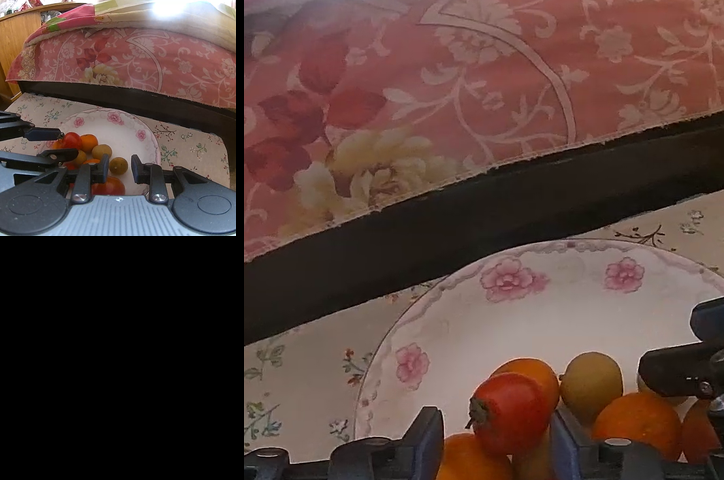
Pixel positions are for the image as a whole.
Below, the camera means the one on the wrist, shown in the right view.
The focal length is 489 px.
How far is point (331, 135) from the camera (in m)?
0.223
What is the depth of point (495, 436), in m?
0.158
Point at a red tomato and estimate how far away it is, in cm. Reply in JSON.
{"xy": [511, 414], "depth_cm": 15.8}
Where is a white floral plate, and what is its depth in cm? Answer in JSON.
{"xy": [554, 304], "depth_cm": 24.1}
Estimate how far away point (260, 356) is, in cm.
25.3
